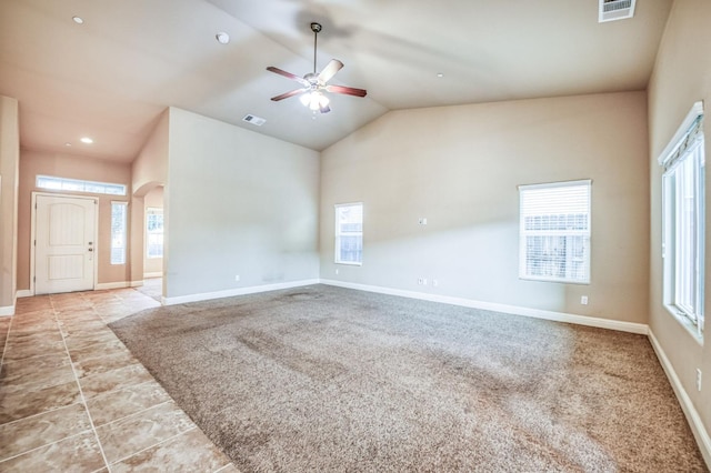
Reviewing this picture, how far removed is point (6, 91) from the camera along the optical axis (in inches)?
174

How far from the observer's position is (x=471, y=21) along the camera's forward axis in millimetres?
3229

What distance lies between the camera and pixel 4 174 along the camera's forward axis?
14.9 feet

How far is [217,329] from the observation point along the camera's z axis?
13.5 ft

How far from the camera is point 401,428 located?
1991mm

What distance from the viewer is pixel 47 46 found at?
12.2 feet

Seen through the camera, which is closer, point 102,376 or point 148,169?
point 102,376

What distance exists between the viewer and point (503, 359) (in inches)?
125

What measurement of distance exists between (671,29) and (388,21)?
2692 millimetres

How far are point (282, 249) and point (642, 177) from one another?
261 inches

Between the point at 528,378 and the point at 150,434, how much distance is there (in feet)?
9.86

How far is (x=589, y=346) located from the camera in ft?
11.6

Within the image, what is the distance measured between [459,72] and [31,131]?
7.62m

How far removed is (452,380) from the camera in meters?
2.67

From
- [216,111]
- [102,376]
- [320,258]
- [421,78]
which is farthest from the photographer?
[320,258]

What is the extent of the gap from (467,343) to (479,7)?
3.65m

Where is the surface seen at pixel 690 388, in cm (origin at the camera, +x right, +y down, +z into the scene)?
(243, 110, 217)

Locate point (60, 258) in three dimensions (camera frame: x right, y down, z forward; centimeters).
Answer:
(-650, 48, 661)

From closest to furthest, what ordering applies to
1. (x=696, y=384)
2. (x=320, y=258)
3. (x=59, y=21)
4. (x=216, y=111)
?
1. (x=696, y=384)
2. (x=59, y=21)
3. (x=216, y=111)
4. (x=320, y=258)

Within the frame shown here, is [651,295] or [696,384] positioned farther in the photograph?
[651,295]

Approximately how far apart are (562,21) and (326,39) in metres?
2.76

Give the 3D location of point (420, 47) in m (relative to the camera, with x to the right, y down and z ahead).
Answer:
(0.84, -2.45, 3.88)

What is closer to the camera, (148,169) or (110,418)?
(110,418)
